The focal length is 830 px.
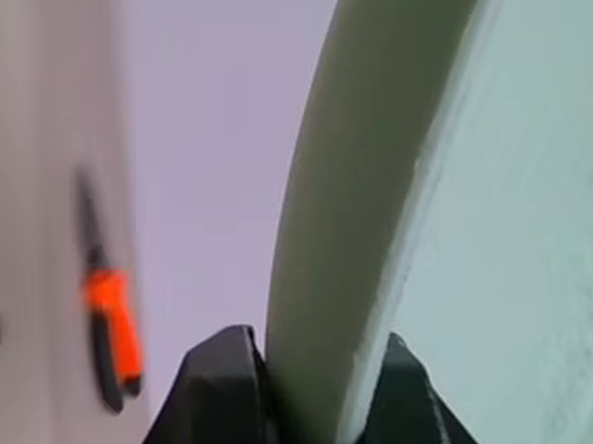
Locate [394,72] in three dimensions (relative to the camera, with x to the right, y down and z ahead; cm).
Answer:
(0.8, -1.2, 6.8)

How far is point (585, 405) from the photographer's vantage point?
8.24 inches

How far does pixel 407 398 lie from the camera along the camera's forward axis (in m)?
0.073

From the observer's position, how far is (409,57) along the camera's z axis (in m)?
0.068

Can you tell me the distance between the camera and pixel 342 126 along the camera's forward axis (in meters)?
0.070

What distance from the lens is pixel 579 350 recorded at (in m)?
0.204

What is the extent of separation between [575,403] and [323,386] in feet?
0.509

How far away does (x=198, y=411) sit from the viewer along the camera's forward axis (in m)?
0.070

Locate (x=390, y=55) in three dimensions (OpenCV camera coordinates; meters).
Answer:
(0.007, -0.013, 0.069)

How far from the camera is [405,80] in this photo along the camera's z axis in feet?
0.222

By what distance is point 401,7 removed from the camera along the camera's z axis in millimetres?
70

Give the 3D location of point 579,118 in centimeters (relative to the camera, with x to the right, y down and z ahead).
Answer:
(5.9, -2.1, 18.4)

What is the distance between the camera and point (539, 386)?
0.192 metres
